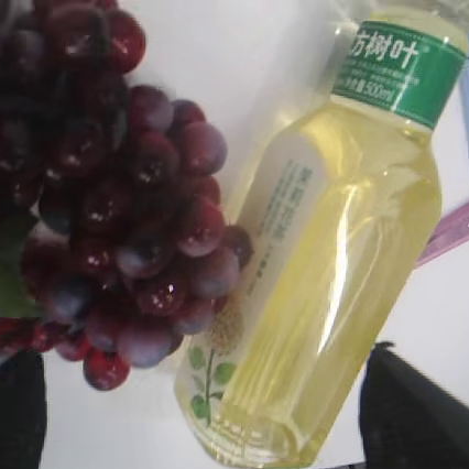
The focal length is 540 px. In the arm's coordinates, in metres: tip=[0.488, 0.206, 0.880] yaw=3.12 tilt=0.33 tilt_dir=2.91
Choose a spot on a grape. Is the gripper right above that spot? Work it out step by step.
Grape: at (217, 272)
Spot straight below the gripper: (145, 275)
Error right in the picture ≈ 0.026 m
Error up in the picture ≈ -0.005 m
Picture right, in the arm's axes = (cos(yaw), sin(yaw)) = (cos(3.12), sin(3.12)) = (-1.000, 0.022)
Picture up, in the arm's axes = (-sin(yaw), cos(yaw)) = (-0.022, -1.000)
Move = error right · picture right + error up · picture up = 0.026 · (-1.000, 0.022) + (-0.005) · (-0.022, -1.000) = (-0.026, 0.006) m
New position = tip + move = (0.488, 0.206) + (-0.026, 0.006) = (0.462, 0.212) m
Distance to move = √((-0.026)² + 0.006²) = 0.027 m
Lined up (within 0.02 m)? 0.027 ≥ 0.02, so no
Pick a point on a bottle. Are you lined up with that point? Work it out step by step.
Bottle: at (341, 211)
Spot straight below the gripper: (145, 275)
Error right in the picture ≈ 0.072 m
Error up in the picture ≈ 0.012 m
Picture right, in the arm's axes = (cos(yaw), sin(yaw)) = (cos(3.12), sin(3.12)) = (-1.000, 0.022)
Picture up, in the arm's axes = (-sin(yaw), cos(yaw)) = (-0.022, -1.000)
Move = error right · picture right + error up · picture up = 0.072 · (-1.000, 0.022) + 0.012 · (-0.022, -1.000) = (-0.072, -0.010) m
New position = tip + move = (0.488, 0.206) + (-0.072, -0.010) = (0.416, 0.196) m
Distance to move = √((-0.072)² + (-0.010)²) = 0.073 m
Lined up (within 0.02 m)? 0.073 ≥ 0.02, so no
